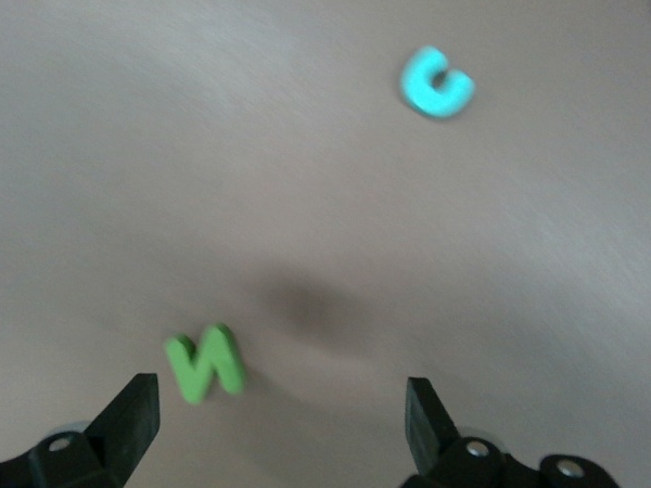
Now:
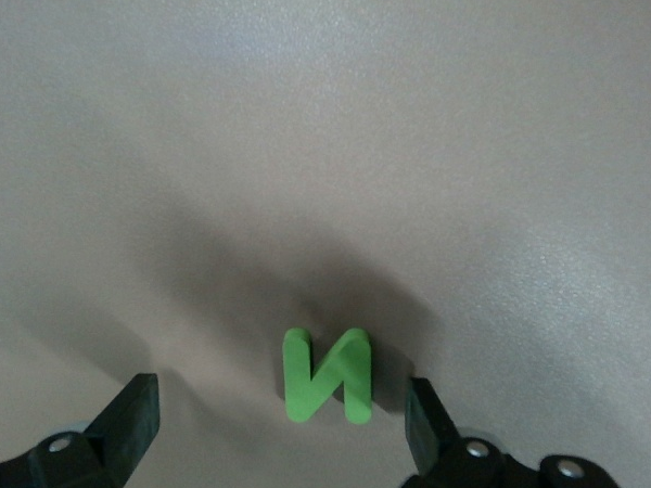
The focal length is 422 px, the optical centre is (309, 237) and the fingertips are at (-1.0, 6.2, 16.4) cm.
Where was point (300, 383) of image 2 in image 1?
[187, 373]
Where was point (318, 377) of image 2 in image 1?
[200, 366]
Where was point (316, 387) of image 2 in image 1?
[200, 374]
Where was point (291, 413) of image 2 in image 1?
[188, 398]
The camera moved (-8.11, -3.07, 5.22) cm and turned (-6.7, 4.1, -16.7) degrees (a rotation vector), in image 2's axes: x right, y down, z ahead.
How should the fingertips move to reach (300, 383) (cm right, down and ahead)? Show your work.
In image 1: (187, 373)
Lens distortion: small
With the camera's turn undone = (187, 373) rotated by (6.7, -4.1, 16.7) degrees = (130, 279)
Disparity in x = 130 - 300 = -170 px
Pixels from centre = 130 - 309 = -179 px
Depth = (focal length · move right - pixels from centre · move ahead) / disparity = (422 · (-8.11) - (-179) · 5.22) / (-170) = (-3422.42 - (-934.38)) / (-170) = -2488.04 / (-170) = 14.6 cm
Right of the camera = (x - centre x) · depth / focal length = (300 - 309) · 14.6 / 422 = -0.3 cm
Down from the camera = (y - centre y) · depth / focal length = (383 - 237) · 14.6 / 422 = 5.1 cm
From the fingertips = (right, down, depth) - fingertips = (-0.3, 5.1, 14.6) - (-1.0, 6.2, 16.4) = (0.7, -1.1, -1.8) cm
Would closing now pinch that exact spot? maybe
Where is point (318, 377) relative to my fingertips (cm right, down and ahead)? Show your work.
In image 1: (200, 366)
Lens distortion: small
With the camera's turn undone = (200, 366) rotated by (6.7, -4.1, 16.7) degrees = (145, 276)
Disparity in x = 145 - 318 = -173 px
Pixels from centre = 145 - 309 = -164 px
Depth = (focal length · move right - pixels from centre · move ahead) / disparity = (422 · (-8.11) - (-164) · 5.22) / (-173) = (-3422.42 - (-856.08)) / (-173) = -2566.34 / (-173) = 14.8 cm
Right of the camera = (x - centre x) · depth / focal length = (318 - 309) · 14.8 / 422 = 0.3 cm
Down from the camera = (y - centre y) · depth / focal length = (377 - 237) · 14.8 / 422 = 4.9 cm
From the fingertips = (right, down, depth) - fingertips = (0.3, 4.9, 14.8) - (-1.0, 6.2, 16.4) = (1.3, -1.3, -1.6) cm
Would closing now pinch that exact spot? maybe
